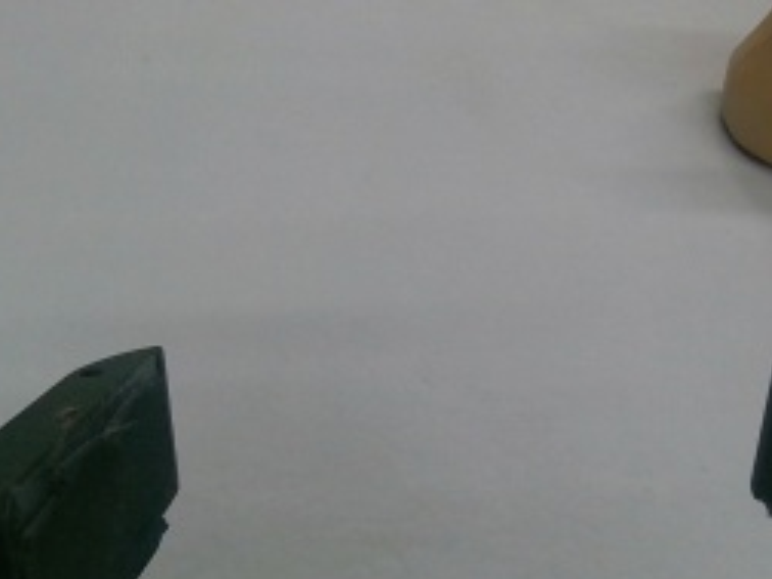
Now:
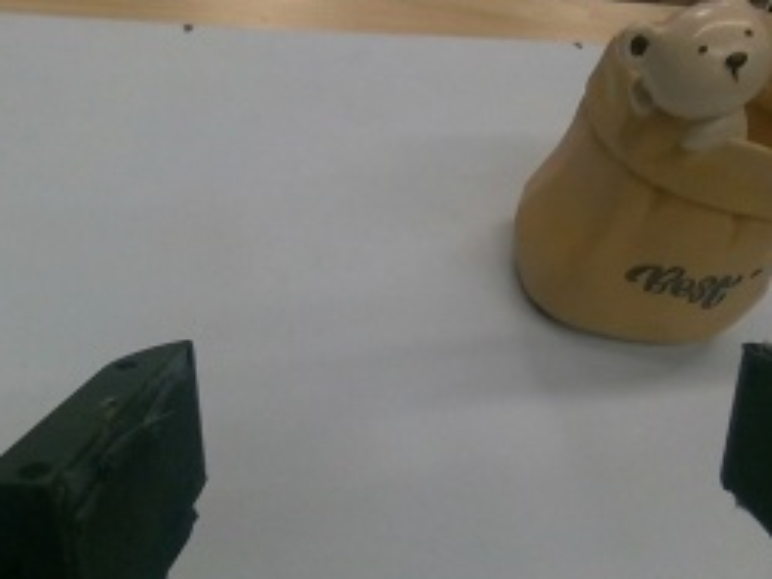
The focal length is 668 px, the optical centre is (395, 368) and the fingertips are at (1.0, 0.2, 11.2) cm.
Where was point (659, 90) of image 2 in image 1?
out of view
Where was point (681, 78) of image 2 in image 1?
out of view
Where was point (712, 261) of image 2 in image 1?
out of view
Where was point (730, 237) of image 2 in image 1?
out of view
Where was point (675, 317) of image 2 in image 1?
out of view
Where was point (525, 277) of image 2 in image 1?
[732, 124]
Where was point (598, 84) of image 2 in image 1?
out of view
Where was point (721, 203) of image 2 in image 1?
out of view
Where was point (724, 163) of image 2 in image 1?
out of view
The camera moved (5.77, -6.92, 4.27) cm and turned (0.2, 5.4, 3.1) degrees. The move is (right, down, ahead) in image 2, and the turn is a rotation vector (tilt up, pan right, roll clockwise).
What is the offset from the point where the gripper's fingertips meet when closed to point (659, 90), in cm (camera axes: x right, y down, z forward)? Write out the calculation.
Match in image 1: out of view, so can't triangulate
Depth ≈ 15.7 cm
Right of the camera = (x - centre x) · depth / focal length = (659 - 395) · 15.7 / 668 = 6.2 cm
Down from the camera = (y - centre y) · depth / focal length = (90 - 368) · 15.7 / 668 = -6.5 cm
From the fingertips = (right, down, depth) - fingertips = (6.2, -6.5, 15.7) - (1.0, 0.2, 11.2) = (5.2, -6.7, 4.5) cm
If I closed now, would that point be between the fingertips? no
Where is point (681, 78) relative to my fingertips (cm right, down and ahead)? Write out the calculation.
Match in image 1: out of view, so can't triangulate
Depth ≈ 15.2 cm
Right of the camera = (x - centre x) · depth / focal length = (681 - 395) · 15.2 / 668 = 6.5 cm
Down from the camera = (y - centre y) · depth / focal length = (78 - 368) · 15.2 / 668 = -6.6 cm
From the fingertips = (right, down, depth) - fingertips = (6.5, -6.6, 15.2) - (1.0, 0.2, 11.2) = (5.5, -6.8, 4.0) cm
If I closed now, would that point be between the fingertips? no
